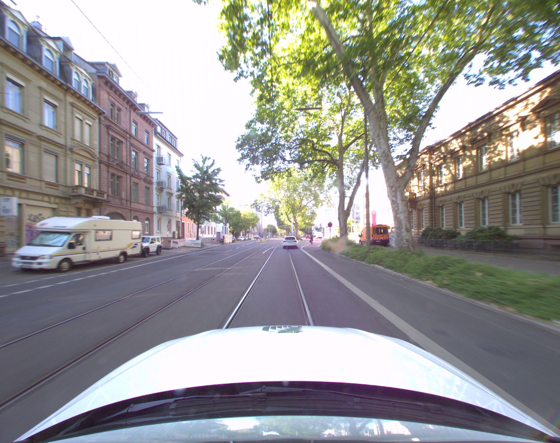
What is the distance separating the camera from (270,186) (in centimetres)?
6006

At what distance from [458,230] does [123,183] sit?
33.7 m

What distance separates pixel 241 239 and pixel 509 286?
73.3 metres

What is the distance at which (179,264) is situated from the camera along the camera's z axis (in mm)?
13369

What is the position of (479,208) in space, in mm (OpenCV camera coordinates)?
(16230, -1031, 19958)

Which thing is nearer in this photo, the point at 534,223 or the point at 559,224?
the point at 559,224

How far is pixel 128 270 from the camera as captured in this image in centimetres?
1176

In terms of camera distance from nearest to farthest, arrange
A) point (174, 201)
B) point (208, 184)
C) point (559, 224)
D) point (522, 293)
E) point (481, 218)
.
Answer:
1. point (522, 293)
2. point (559, 224)
3. point (481, 218)
4. point (208, 184)
5. point (174, 201)

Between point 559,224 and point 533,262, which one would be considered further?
point 559,224

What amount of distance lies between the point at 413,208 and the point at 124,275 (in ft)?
96.1

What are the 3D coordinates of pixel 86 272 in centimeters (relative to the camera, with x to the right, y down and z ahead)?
(-943, 246, 1163)

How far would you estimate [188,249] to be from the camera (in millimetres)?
30005

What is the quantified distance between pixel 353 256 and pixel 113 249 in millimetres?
14908

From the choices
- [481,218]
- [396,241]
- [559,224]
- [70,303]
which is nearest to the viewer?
[70,303]

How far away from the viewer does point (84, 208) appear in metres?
20.6

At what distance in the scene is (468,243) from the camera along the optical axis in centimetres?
1699

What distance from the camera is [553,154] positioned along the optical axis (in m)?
14.5

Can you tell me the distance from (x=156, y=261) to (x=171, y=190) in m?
24.5

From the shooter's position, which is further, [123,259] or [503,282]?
[123,259]

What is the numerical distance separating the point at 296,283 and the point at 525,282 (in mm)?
5197

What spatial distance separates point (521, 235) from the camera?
1610 cm

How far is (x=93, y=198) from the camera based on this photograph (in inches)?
796

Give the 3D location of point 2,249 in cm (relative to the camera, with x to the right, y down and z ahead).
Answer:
(-1657, 165, 1429)
